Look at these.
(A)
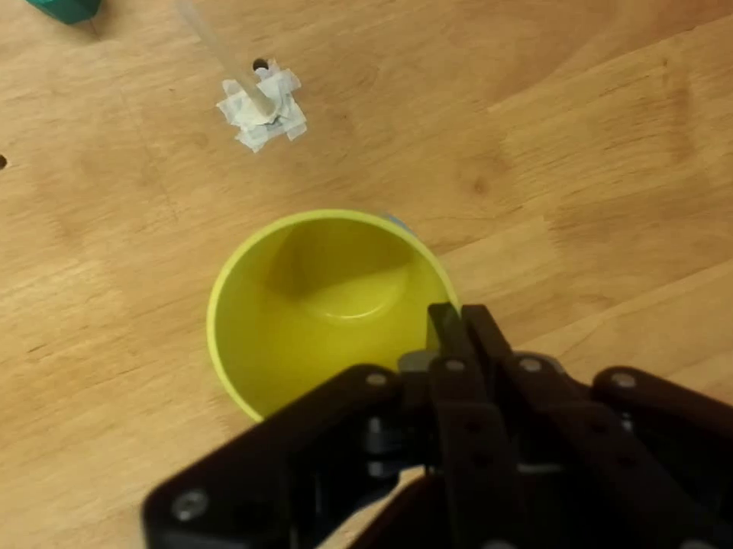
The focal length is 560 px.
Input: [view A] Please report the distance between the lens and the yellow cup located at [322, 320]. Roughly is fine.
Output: Roughly 254 mm.
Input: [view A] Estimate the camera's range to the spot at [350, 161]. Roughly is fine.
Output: Estimated at 342 mm.
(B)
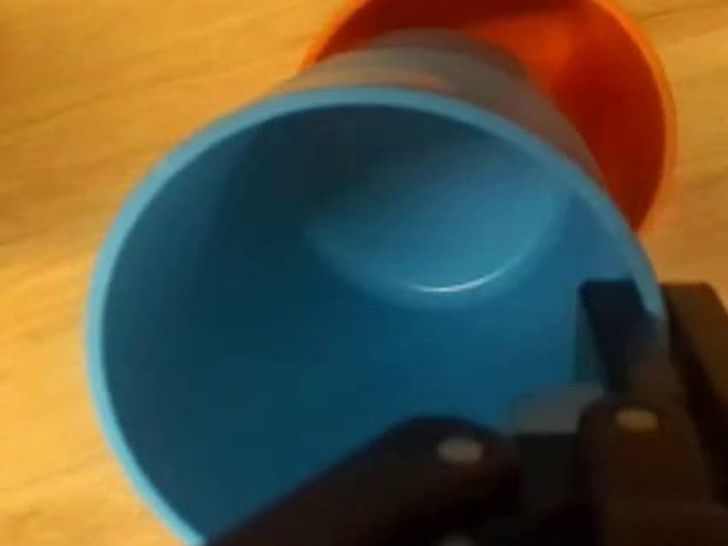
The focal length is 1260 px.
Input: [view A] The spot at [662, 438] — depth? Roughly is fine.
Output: Somewhere near 112 mm.
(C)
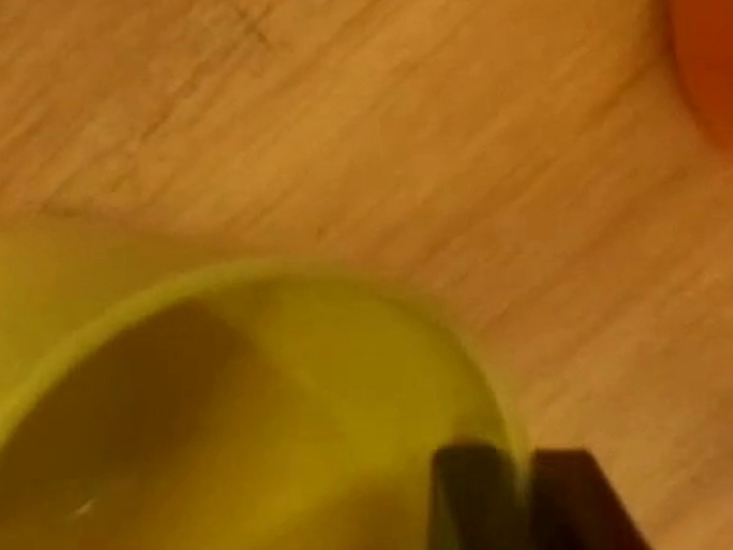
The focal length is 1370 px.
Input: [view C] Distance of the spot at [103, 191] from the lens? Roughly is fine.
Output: Its depth is about 220 mm.
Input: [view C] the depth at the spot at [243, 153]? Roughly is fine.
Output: 225 mm or so.
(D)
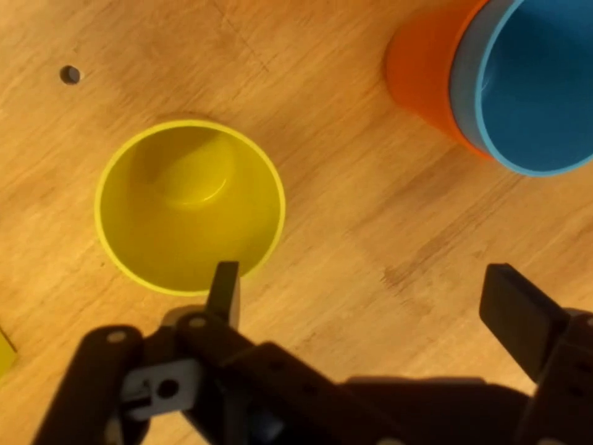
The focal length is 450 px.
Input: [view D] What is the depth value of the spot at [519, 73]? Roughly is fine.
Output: About 244 mm from the camera.
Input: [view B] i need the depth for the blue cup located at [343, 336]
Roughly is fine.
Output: Its depth is about 237 mm.
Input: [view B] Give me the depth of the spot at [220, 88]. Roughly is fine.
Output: That's 329 mm.
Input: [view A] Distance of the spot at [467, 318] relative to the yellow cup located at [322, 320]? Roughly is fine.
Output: roughly 107 mm
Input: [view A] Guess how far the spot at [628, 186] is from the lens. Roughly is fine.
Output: The camera is 368 mm from the spot at [628, 186].
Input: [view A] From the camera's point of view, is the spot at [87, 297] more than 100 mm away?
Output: Yep.
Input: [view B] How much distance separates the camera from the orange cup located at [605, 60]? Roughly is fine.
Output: Its depth is about 301 mm.
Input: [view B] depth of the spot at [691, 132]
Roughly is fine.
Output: It's roughly 330 mm from the lens.
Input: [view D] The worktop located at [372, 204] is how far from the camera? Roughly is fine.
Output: Roughly 300 mm from the viewpoint.
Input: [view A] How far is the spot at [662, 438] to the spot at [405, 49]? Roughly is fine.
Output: They're about 282 mm apart.
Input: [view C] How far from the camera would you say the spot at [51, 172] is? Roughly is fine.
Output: Looks like 217 mm.
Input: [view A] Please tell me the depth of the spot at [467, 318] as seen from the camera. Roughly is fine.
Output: The depth is 159 mm.
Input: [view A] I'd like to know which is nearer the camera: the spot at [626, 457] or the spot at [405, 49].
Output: The spot at [626, 457] is closer.
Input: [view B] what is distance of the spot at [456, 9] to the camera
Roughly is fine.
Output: Around 306 mm.
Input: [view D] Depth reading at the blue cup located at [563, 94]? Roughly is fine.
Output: Around 219 mm.
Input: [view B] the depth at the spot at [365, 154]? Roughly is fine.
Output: 243 mm or so.
